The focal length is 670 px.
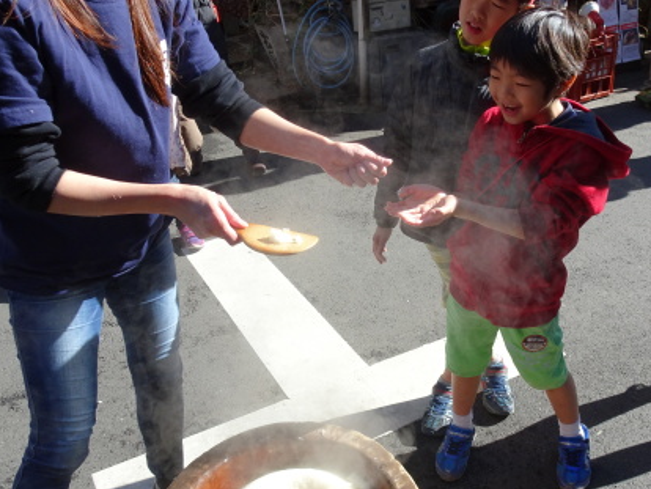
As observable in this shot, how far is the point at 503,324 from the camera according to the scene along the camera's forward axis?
2.17 meters

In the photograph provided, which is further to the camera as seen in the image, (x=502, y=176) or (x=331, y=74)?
(x=331, y=74)

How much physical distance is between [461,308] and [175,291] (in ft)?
3.21

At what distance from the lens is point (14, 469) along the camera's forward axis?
2837 millimetres

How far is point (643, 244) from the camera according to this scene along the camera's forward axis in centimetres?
410

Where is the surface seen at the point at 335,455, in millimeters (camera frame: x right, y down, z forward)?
(27, 549, 1729)

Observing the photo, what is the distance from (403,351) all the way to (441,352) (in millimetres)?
190

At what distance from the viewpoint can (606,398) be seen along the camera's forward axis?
9.68 feet

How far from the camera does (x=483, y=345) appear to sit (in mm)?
2366

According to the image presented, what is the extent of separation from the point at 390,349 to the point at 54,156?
2.16 metres

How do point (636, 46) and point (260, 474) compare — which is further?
point (636, 46)

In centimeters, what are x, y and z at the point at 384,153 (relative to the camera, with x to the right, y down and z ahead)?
(23, -35, 254)

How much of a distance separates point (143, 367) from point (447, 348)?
3.57 feet

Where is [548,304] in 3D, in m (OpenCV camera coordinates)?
(0.73, 0.20, 2.15)

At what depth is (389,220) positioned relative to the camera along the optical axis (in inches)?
100

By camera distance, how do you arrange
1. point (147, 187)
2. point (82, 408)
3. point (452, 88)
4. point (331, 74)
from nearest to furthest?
point (147, 187), point (82, 408), point (452, 88), point (331, 74)

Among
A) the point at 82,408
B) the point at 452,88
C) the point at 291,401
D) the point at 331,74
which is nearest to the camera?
the point at 82,408

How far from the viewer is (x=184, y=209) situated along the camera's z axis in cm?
157

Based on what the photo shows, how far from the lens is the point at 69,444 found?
6.16ft

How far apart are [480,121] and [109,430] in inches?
81.6

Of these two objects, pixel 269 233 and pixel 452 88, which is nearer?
pixel 269 233

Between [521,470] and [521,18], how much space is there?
174 cm

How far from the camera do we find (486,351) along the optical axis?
239 centimetres
